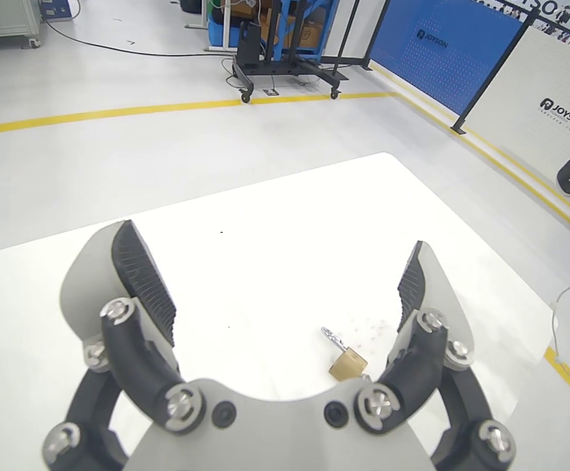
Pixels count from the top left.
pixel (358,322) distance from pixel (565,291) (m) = 2.136
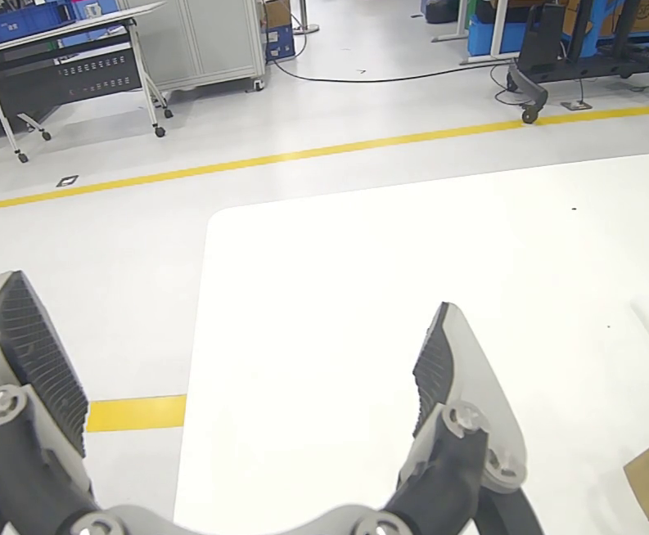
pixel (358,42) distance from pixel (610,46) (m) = 1.984
